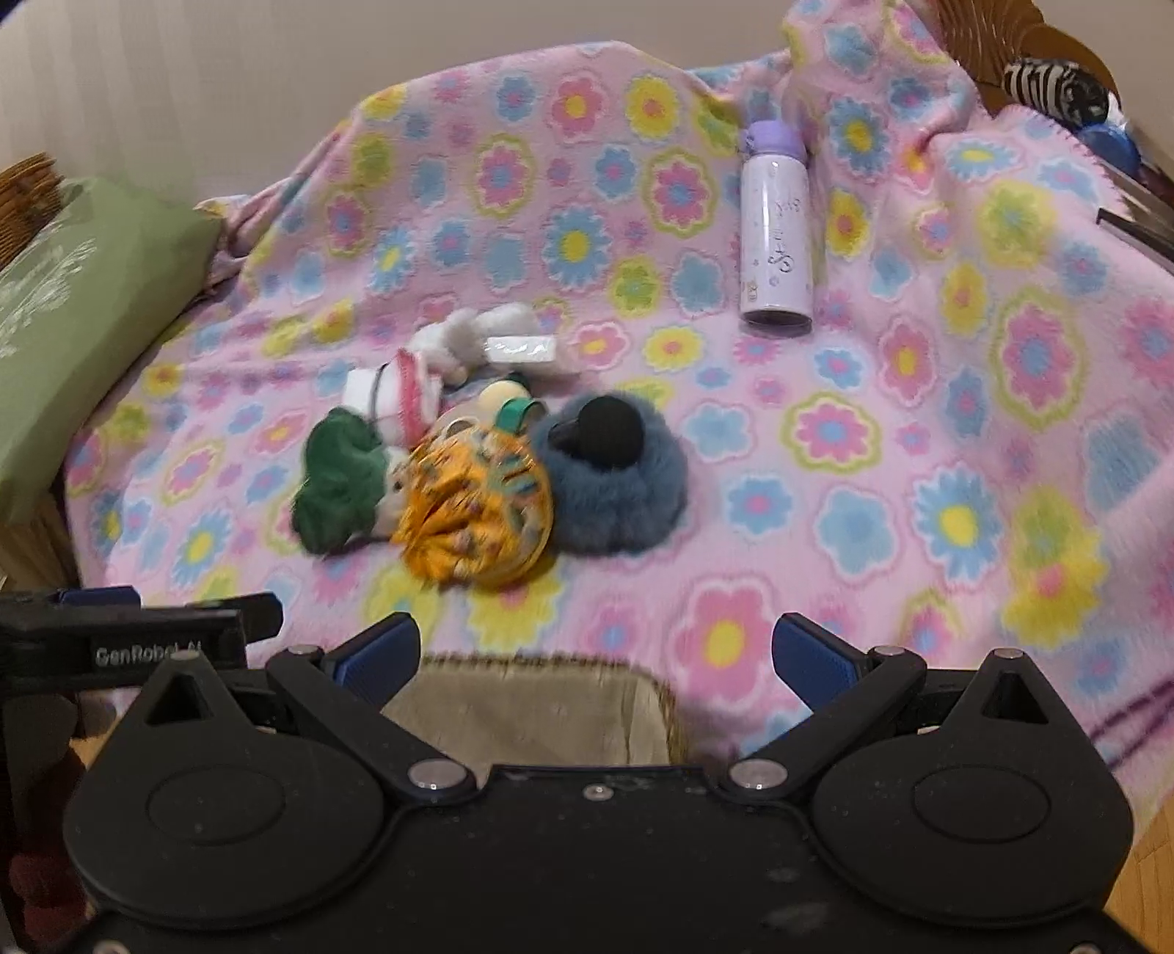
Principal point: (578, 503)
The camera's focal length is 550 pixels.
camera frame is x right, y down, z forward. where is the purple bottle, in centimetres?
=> (14.5, -21.4, 40.6)
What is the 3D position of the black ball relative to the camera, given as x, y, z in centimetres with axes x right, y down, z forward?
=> (0.2, -2.6, 27.7)
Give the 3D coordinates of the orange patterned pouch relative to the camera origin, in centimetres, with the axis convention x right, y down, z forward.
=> (-6.0, 1.1, 25.8)
